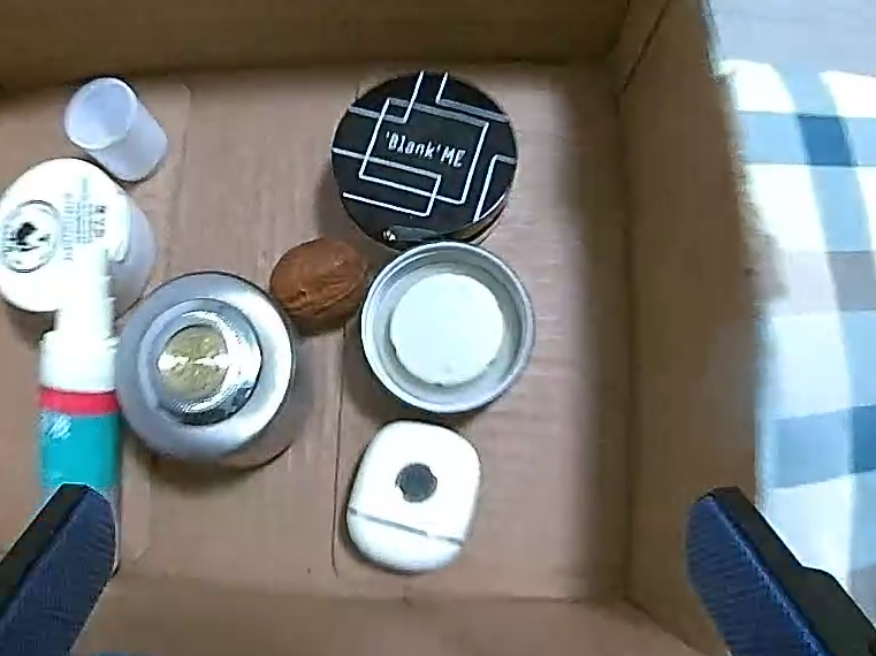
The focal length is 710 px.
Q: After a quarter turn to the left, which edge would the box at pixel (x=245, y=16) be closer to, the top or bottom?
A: bottom
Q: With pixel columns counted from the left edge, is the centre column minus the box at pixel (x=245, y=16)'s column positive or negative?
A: positive
